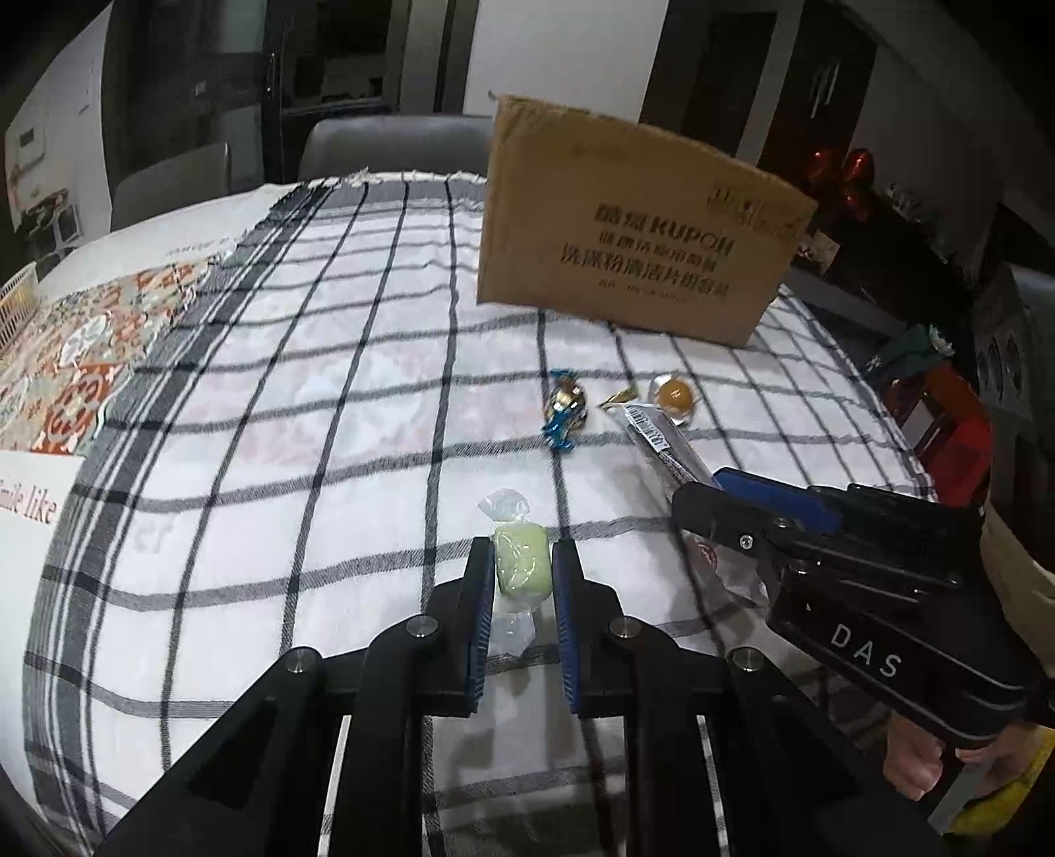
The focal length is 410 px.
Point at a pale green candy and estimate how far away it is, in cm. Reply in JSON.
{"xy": [521, 548], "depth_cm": 12.0}
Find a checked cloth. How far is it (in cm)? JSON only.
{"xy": [283, 480], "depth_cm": 17.2}
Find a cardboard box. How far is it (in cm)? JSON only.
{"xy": [620, 221], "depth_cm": 22.2}
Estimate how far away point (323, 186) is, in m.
0.478
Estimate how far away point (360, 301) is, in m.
0.272
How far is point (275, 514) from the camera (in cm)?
16.0
